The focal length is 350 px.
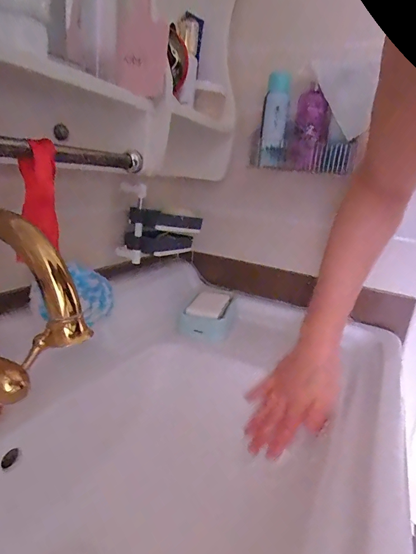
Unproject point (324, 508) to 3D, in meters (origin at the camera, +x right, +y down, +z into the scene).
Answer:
(0.106, 0.211, 0.320)

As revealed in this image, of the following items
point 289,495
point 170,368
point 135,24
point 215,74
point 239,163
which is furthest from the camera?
point 239,163

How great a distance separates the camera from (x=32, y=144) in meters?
0.344

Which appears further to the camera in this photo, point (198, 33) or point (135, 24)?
point (198, 33)

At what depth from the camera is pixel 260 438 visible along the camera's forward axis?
1.523ft

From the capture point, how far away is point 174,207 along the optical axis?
66.8 cm

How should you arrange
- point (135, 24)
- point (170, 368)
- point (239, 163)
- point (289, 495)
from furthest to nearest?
point (239, 163), point (170, 368), point (135, 24), point (289, 495)

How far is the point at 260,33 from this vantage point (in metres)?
0.653

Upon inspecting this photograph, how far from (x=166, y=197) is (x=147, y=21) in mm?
265

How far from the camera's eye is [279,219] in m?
0.685

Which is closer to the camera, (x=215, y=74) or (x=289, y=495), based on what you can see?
(x=289, y=495)

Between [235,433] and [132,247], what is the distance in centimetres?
33.5

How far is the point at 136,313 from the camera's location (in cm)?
57.8

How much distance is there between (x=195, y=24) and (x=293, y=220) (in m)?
0.366

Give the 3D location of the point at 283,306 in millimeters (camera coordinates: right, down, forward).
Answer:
(144, 56, 674)

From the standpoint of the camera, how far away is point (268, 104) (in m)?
0.601

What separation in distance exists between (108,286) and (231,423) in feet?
0.859

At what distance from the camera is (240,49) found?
647mm

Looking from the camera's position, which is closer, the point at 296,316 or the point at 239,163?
the point at 296,316

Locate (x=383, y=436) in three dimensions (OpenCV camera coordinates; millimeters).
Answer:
(179, 163, 359)

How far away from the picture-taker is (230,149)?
0.677 metres

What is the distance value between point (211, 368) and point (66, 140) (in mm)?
384

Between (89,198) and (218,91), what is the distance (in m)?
0.295
